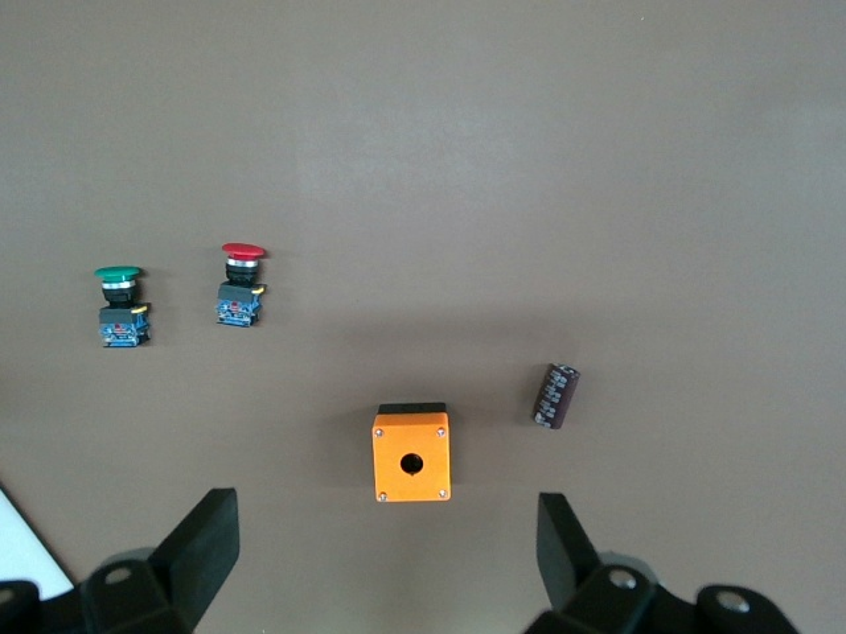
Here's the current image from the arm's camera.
**Question:** What would you say the width of the orange box is (millimetres)? No need to be exact. Say it as you would aloud.
**Answer:** seventy-two millimetres

**Question:** Tell me the distance between the camera and the orange box. I need it in millimetres. No need to be exact. Say it as you would aloud.
**Answer:** four hundred eighty-four millimetres

